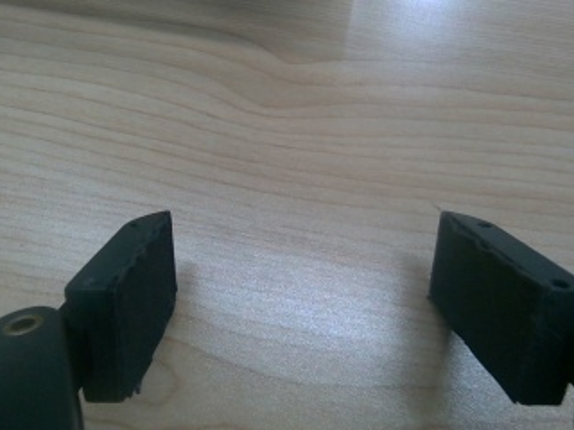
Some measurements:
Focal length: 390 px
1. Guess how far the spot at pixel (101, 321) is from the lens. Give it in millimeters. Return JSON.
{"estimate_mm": 61}
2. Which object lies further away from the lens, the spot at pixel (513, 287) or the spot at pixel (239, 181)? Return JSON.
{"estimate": "spot at pixel (239, 181)"}
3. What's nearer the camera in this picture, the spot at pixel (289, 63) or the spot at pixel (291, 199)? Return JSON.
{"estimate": "spot at pixel (291, 199)"}
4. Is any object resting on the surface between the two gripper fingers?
No, nothing is between them.
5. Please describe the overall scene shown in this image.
The image shows a light wooden surface with a visible wavy grain, seen from just above. Two dark gripper fingers enter from the lower left and lower right, held apart from each other. No other objects lie on the surface, and a bright reflection appears near the top.
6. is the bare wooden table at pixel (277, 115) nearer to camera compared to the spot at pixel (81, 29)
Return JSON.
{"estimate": true}
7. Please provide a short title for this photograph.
Open Gripper Above Bare Wood
